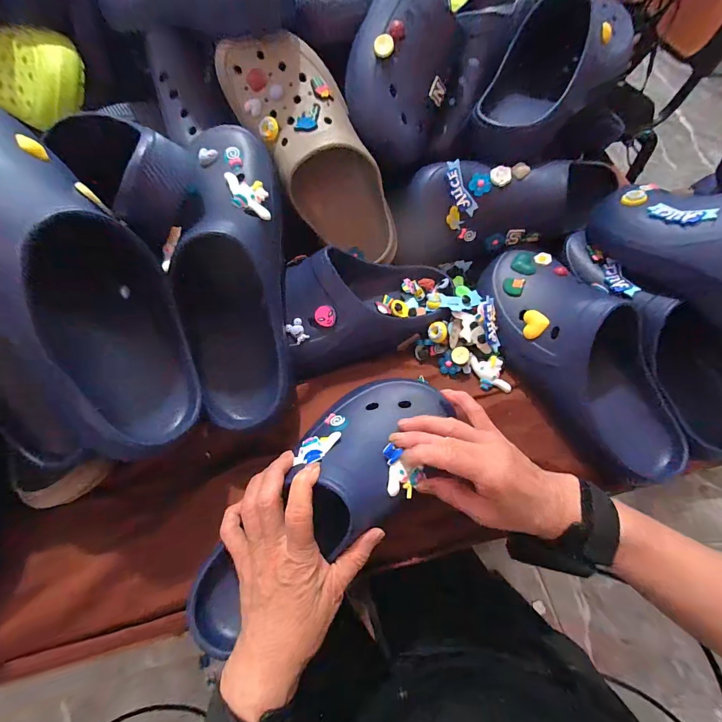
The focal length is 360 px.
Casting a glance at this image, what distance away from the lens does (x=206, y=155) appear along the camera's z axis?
13.87 inches

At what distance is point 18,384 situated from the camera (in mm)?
294

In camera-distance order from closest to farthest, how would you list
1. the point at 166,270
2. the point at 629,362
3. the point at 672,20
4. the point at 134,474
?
the point at 166,270
the point at 134,474
the point at 629,362
the point at 672,20

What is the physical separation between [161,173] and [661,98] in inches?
51.57

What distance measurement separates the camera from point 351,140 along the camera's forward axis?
0.396 meters

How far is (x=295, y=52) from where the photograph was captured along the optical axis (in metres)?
0.387

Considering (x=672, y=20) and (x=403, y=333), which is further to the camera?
(x=672, y=20)

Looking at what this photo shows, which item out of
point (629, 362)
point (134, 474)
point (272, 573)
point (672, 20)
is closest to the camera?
point (272, 573)

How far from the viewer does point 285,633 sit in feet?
0.832

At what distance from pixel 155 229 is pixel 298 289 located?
0.472ft

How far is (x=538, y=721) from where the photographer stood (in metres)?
0.355

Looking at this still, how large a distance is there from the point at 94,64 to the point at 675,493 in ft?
4.846

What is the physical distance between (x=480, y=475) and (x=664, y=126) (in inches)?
77.77

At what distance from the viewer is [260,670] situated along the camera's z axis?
24.4 centimetres

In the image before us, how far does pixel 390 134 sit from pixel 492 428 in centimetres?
33.7

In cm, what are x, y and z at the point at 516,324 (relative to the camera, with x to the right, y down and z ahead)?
(17.9, -4.2, 41.3)

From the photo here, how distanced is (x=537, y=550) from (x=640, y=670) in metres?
0.771

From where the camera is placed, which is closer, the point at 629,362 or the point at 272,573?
the point at 272,573

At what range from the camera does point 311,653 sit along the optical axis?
0.260 meters

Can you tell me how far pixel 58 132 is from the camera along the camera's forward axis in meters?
0.327

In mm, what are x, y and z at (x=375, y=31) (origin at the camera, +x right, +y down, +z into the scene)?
(15, -341, 371)

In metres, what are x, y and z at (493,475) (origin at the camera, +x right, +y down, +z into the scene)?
(0.101, 0.088, 0.274)

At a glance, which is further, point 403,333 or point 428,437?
point 403,333
